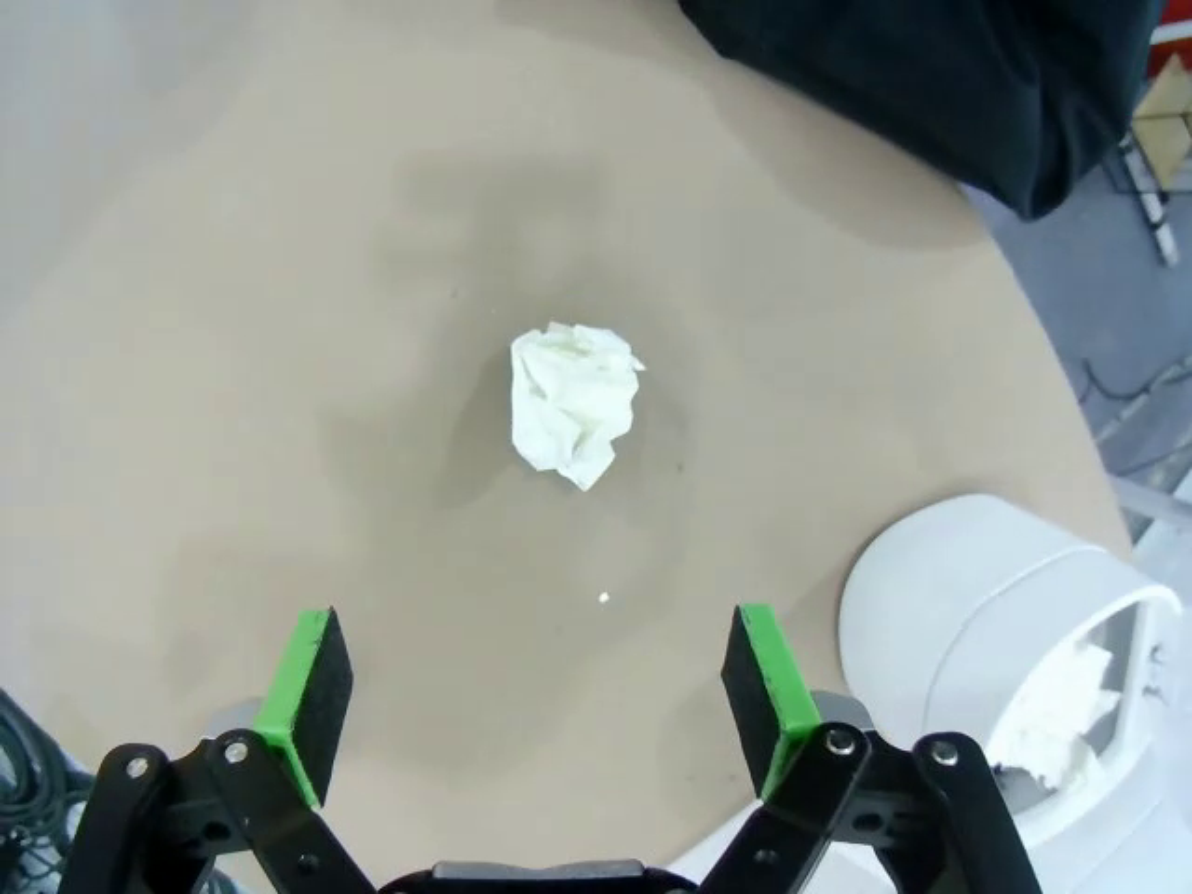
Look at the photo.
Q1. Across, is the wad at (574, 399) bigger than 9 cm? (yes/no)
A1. no

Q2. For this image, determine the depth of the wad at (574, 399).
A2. about 27.2 cm

